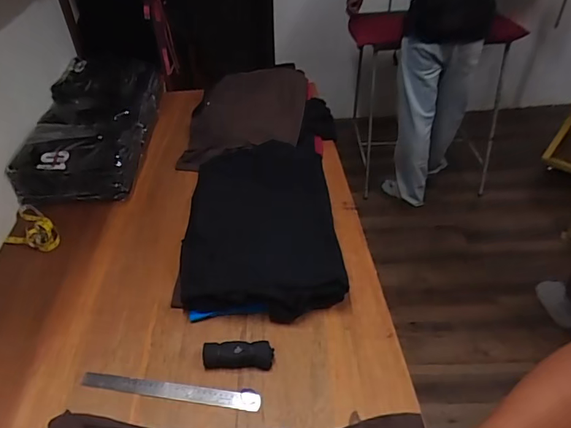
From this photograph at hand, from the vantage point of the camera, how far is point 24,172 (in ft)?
3.40

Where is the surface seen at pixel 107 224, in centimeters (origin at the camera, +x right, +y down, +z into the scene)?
(-45.0, 2.7, 107.3)

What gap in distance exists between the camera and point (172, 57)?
1658 mm

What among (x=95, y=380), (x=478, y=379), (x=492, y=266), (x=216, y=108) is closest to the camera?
(x=95, y=380)

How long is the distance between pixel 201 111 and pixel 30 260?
747mm

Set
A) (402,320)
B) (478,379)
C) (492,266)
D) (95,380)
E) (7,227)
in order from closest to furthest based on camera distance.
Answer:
(95,380)
(7,227)
(478,379)
(402,320)
(492,266)

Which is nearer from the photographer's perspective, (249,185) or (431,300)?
(249,185)

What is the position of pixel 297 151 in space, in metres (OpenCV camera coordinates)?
(0.030, -0.181, 1.284)

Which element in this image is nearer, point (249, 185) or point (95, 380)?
point (95, 380)

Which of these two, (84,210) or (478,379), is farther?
(478,379)

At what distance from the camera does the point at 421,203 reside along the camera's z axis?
2.43 meters

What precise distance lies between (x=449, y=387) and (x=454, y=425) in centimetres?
13.6

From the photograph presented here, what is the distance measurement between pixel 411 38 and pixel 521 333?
134.4 cm

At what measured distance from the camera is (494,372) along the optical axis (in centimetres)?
168.3

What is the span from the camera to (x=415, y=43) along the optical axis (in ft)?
6.80

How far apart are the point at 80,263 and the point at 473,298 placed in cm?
162.1

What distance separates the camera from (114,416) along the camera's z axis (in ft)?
2.41

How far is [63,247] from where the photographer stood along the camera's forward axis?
1.02 m

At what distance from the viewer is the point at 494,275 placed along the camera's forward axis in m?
2.07

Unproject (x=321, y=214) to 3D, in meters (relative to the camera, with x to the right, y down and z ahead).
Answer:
(0.082, 0.001, 1.053)

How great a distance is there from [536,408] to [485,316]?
5.319 ft

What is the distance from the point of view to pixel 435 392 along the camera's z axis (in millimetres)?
1612

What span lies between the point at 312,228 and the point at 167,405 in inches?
18.73
